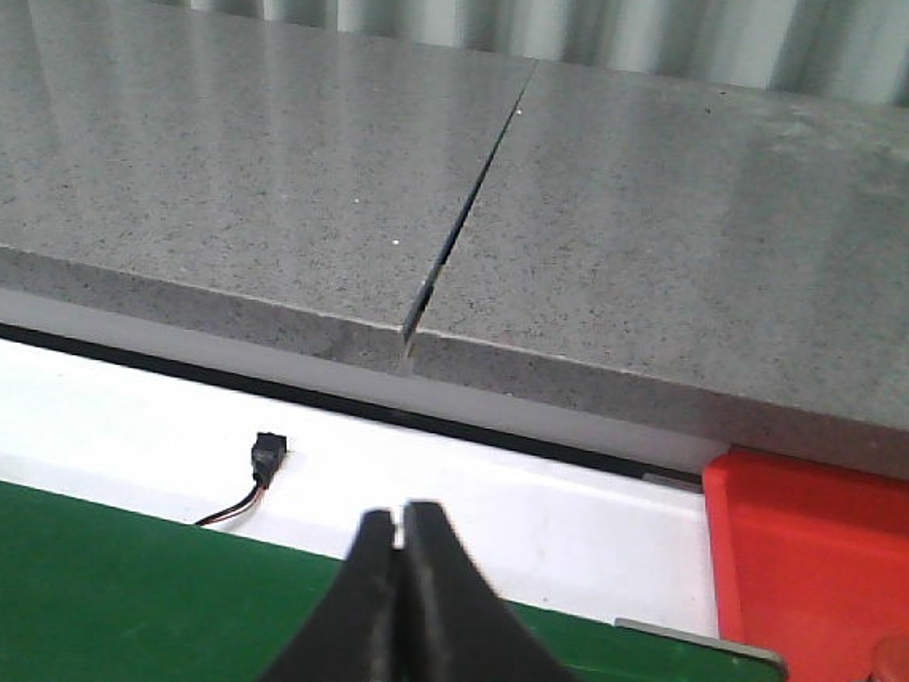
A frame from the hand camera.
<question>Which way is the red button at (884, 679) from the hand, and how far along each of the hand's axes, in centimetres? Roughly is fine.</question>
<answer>It's 22cm right, 19cm down and 19cm forward.</answer>
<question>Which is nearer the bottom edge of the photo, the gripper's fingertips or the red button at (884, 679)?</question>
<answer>The red button at (884, 679) is closer to the bottom edge than the gripper's fingertips.</answer>
